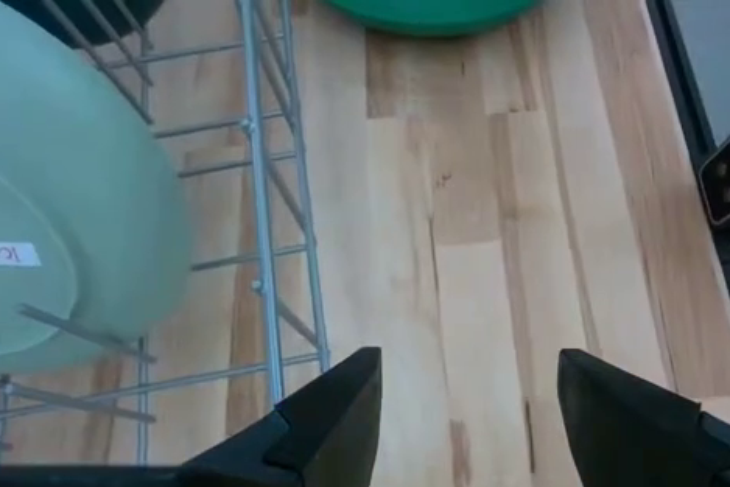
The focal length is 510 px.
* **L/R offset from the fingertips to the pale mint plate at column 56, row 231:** Left: 6.0 inches
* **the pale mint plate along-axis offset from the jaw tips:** 3.6 inches
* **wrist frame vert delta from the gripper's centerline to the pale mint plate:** Up: 0.4 inches
